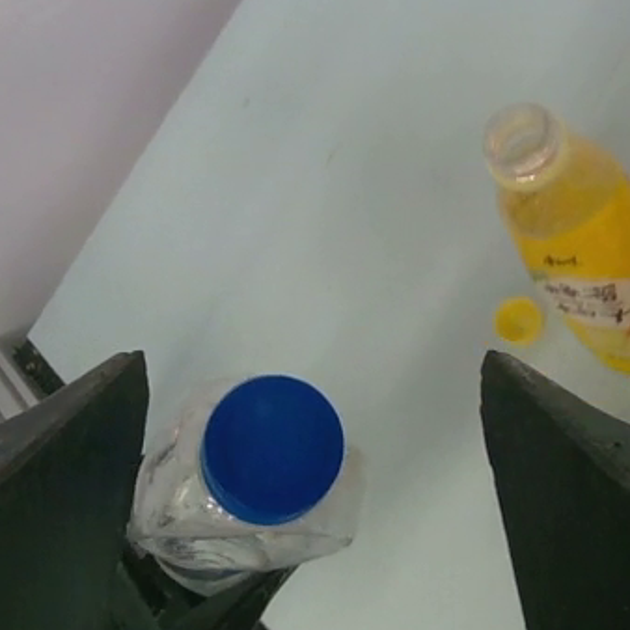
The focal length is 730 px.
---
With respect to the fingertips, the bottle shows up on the right side of the frame.
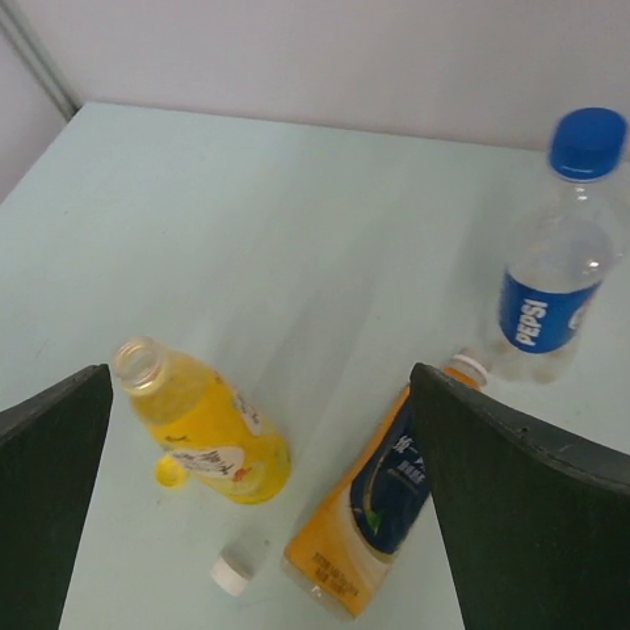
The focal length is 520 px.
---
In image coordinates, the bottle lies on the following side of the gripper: left.
